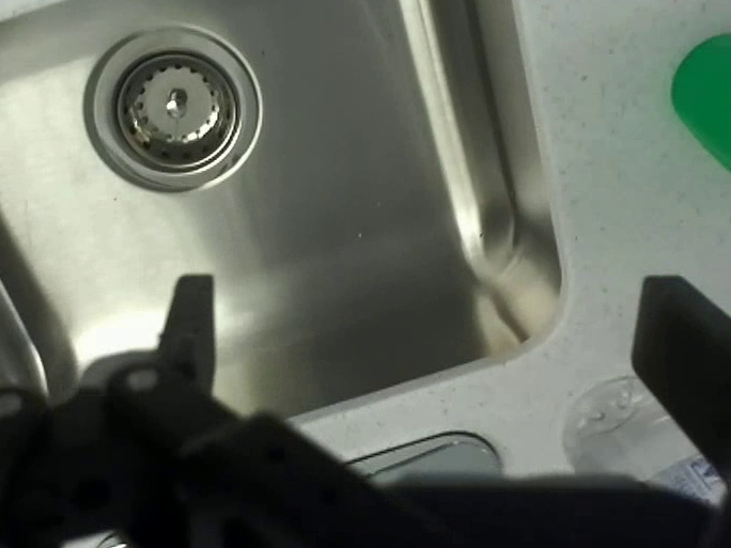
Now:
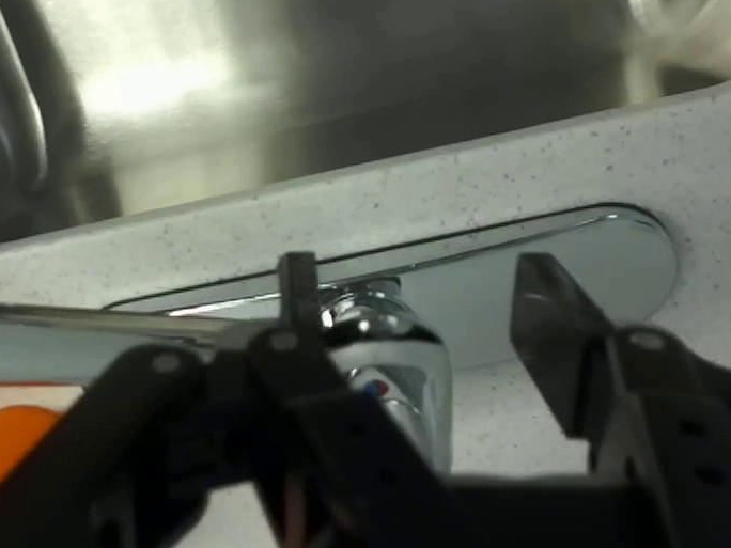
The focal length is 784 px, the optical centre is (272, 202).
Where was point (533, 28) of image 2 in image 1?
[402, 269]
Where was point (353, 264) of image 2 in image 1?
hidden
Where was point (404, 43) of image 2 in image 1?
[311, 285]
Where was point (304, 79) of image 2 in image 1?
[240, 316]
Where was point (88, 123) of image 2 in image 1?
[79, 361]
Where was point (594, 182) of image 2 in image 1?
[437, 420]
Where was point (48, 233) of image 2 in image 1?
hidden
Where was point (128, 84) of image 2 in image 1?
[108, 330]
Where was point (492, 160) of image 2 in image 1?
[368, 414]
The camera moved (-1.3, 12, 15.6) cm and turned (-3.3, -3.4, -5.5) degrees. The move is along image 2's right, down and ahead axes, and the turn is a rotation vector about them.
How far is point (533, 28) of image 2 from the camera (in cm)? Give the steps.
Same point in image 1: (402, 269)
Lens distortion: small
Corrected for the turn = (402, 269) rotated by (3.3, 3.4, 5.5) degrees = (445, 239)
Shift in y = 239 - 28 = 211 px
Pixels from centre = 239 - 202 = 37 px
Depth = (focal length * move down - pixels from centre * move ahead) / shift = (784 * 12 - 37 * 15.6) / 211 = (9408 - 577.2) / 211 = 8830.8 / 211 = 41.9 cm
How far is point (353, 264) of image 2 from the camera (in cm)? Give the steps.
Same point in image 1: hidden, so can't triangulate
Estimated depth: about 32.1 cm
